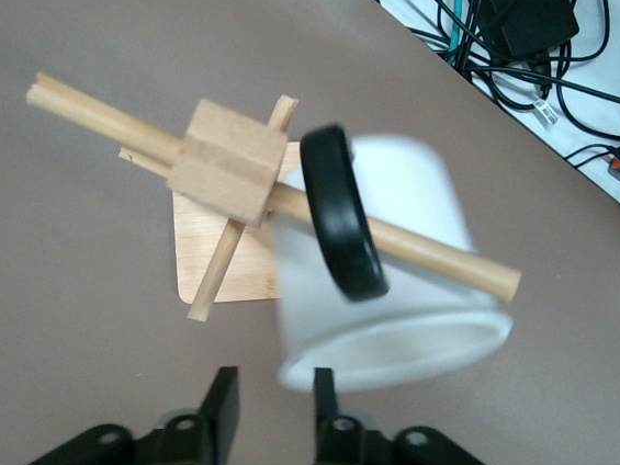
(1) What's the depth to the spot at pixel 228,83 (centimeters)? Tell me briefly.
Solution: It's 44 centimetres away.
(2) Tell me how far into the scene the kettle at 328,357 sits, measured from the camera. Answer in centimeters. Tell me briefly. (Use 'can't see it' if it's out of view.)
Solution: can't see it
